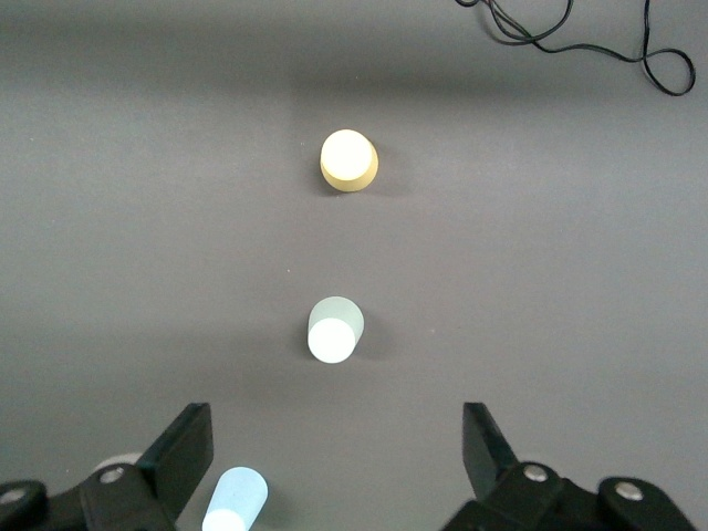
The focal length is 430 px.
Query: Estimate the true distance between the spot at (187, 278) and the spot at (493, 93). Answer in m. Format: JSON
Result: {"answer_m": 0.480}
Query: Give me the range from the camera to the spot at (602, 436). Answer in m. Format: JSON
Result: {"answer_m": 0.614}
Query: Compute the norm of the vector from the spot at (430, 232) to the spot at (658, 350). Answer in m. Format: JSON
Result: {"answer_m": 0.362}
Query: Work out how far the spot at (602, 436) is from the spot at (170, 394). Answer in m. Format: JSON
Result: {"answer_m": 0.628}
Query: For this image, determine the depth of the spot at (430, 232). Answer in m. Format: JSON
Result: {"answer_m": 0.579}
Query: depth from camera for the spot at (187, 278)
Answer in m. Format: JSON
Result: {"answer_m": 0.594}
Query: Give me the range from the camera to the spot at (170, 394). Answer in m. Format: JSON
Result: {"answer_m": 0.618}
